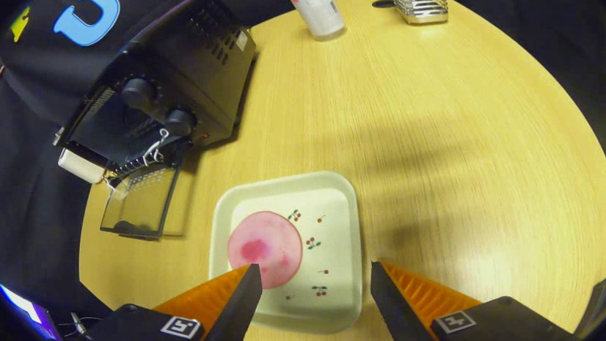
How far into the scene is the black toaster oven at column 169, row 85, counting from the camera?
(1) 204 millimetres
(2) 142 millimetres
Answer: (1)
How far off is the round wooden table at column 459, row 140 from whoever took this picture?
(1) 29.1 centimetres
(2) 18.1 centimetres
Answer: (2)
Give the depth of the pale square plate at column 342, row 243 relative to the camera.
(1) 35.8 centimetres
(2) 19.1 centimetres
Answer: (2)
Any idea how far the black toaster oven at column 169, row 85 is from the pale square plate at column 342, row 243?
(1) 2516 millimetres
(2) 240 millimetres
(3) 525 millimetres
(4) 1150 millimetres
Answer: (2)
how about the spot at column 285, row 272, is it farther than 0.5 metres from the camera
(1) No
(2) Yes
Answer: (1)
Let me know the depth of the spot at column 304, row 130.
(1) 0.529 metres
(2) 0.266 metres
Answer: (2)
